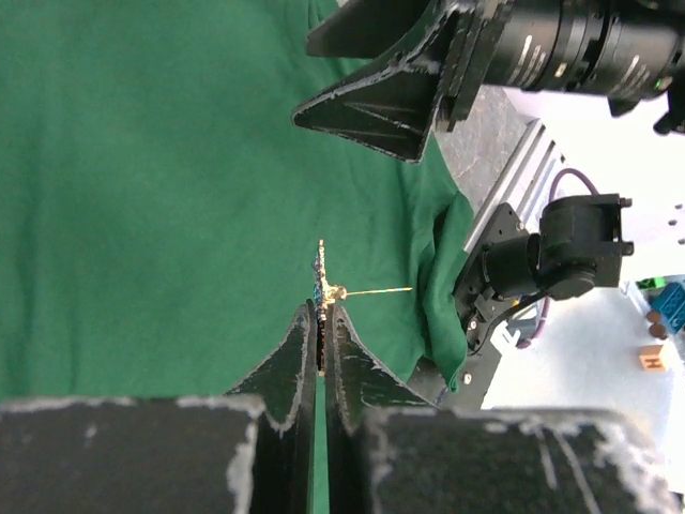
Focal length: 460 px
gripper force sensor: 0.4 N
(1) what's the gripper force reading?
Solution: 0.4 N
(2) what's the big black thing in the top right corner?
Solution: another robot arm's gripper
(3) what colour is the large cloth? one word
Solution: green
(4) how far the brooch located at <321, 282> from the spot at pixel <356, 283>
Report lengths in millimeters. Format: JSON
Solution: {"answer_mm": 267}
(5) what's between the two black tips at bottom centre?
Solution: a gold brooch-like pin
